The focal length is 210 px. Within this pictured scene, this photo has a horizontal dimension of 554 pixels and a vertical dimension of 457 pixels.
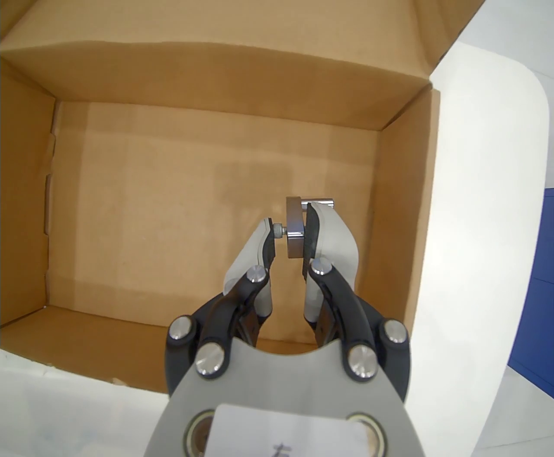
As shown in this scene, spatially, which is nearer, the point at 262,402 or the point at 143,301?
the point at 262,402

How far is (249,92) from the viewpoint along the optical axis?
0.502ft

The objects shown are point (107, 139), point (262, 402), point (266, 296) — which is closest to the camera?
point (262, 402)

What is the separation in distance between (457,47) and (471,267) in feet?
0.708

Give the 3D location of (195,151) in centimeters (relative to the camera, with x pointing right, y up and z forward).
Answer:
(-7.9, 6.0, 18.0)

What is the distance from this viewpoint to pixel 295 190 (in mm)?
185

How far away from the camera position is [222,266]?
185 mm

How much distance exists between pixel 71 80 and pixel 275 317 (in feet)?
0.857

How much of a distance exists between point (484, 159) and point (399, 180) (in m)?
0.121

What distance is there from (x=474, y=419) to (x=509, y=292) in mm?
153

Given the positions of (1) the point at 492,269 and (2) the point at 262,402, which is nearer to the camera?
(2) the point at 262,402

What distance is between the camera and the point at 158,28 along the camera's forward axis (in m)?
0.116

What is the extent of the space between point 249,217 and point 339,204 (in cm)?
8.0

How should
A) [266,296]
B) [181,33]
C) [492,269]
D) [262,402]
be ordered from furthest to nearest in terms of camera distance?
[492,269] → [181,33] → [266,296] → [262,402]

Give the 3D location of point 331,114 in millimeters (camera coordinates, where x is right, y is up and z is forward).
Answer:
(38, 86, 171)

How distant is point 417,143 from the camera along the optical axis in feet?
0.446

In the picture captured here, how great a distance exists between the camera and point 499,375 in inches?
8.21

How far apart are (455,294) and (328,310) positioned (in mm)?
199

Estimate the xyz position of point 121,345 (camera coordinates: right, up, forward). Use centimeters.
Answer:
(-13.1, -10.1, 15.4)

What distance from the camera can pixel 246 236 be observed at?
0.185 m

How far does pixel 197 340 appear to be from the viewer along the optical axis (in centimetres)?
6.9

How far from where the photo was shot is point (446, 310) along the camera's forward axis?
0.662 feet

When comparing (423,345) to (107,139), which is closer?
(107,139)
